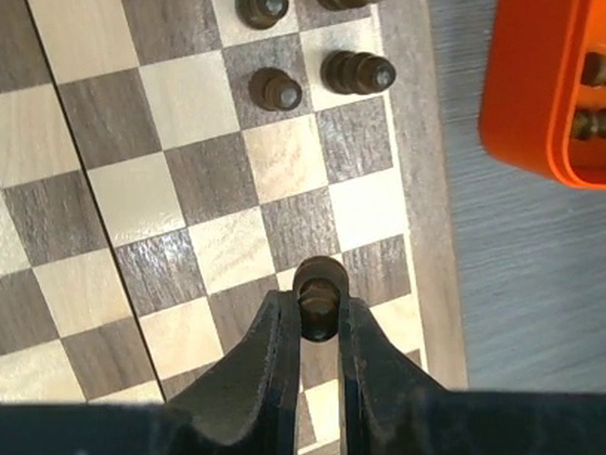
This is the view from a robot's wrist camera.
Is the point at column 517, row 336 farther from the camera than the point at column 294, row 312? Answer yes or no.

yes

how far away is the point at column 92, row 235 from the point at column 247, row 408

Estimated: 6.3 inches.

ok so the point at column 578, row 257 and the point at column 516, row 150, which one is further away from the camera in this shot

The point at column 578, row 257, it's more distant.

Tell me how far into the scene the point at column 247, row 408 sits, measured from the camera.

Close to 3.1 inches.

